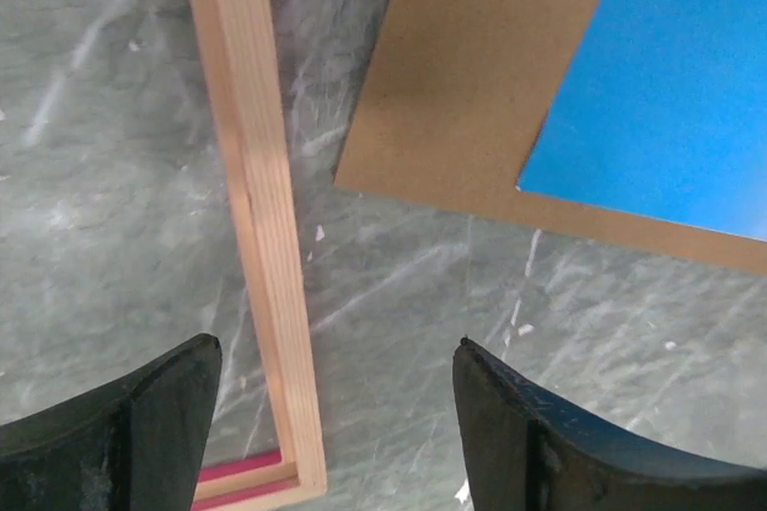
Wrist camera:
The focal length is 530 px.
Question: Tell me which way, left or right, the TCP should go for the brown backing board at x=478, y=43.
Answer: Right.

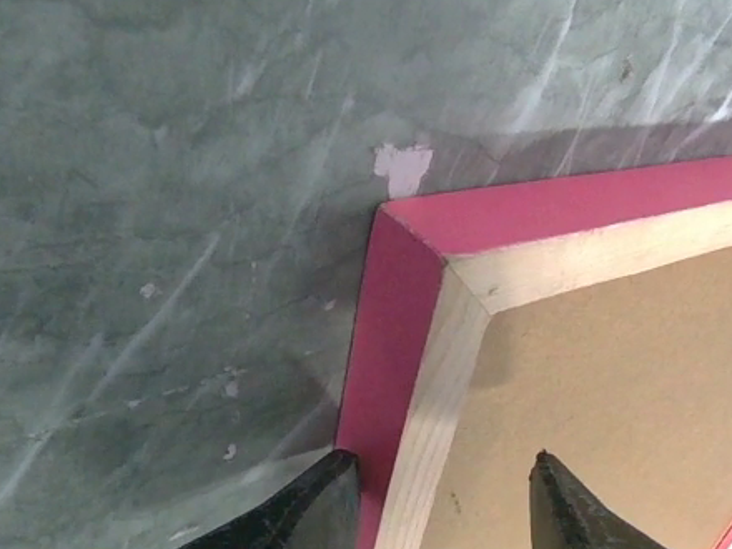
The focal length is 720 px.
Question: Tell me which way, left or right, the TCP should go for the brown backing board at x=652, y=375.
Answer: Right.

